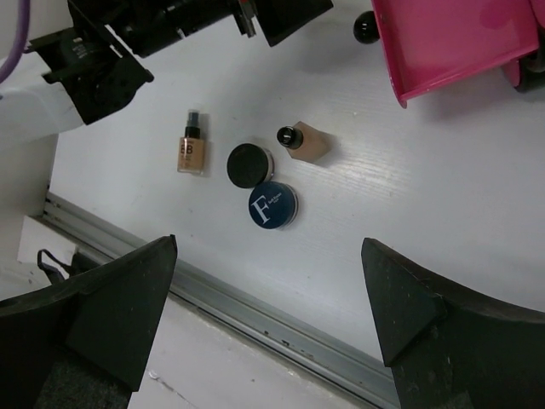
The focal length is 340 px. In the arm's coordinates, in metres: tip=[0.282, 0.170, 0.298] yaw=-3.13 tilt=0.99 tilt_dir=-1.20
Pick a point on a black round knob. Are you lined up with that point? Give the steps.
Black round knob: at (366, 29)
Spot straight below the gripper: (386, 224)
Gap right in the picture ≈ 0.000 m
Gap up in the picture ≈ 0.193 m
Picture right, in the arm's axes = (cos(yaw), sin(yaw)) = (cos(-3.13), sin(-3.13)) = (-1.000, -0.012)
Picture up, in the arm's axes = (-sin(yaw), cos(yaw)) = (0.012, -1.000)
Move = gap right × picture right + gap up × picture up = 0.000 × (-1.000, -0.012) + 0.193 × (0.012, -1.000) = (0.002, -0.193) m
New position = tip + move = (0.282, 0.170) + (0.002, -0.193) = (0.284, -0.023) m
Length of the move = √(0.002² + (-0.193)²) = 0.193 m
Lined up (within 0.02 m)? 0.193 ≥ 0.02, so no
